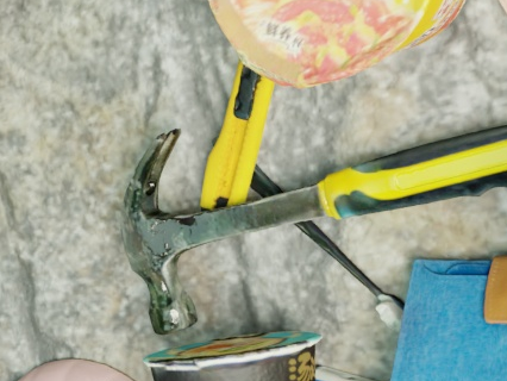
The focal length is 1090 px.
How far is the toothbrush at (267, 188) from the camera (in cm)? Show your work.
Edges: (251, 170), (401, 321)
Actual span parallel to the image plane: about 13.7 cm
Span in the image = sqrt((401 - 251)^2 + (321 - 170)^2) = 213 px
Depth = focal length * actual span / span in the image = 1090 * 13.7 / 213 = 70.1 cm
